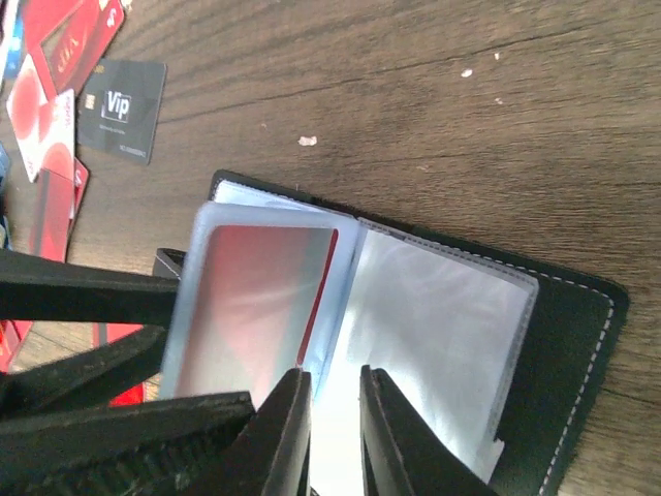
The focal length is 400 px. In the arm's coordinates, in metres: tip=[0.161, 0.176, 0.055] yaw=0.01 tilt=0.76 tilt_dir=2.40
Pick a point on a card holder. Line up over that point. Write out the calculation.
Card holder: at (579, 314)
Spot straight below the gripper: (335, 393)
Error right in the image ≈ 0.047 m
Error up in the image ≈ 0.019 m
Image right, in the arm's axes = (cos(yaw), sin(yaw)) = (cos(0.01), sin(0.01)) = (1.000, 0.010)
Image up, in the arm's axes = (-sin(yaw), cos(yaw)) = (-0.010, 1.000)
Move = error right · image right + error up · image up = 0.047 · (1.000, 0.010) + 0.019 · (-0.010, 1.000) = (0.047, 0.019) m
Goal = tip + move = (0.161, 0.176) + (0.047, 0.019) = (0.208, 0.195) m
Length of the move = √(0.047² + 0.019²) = 0.051 m
Lined up before moving (within 0.02 m)? 0.051 ≥ 0.02, so no
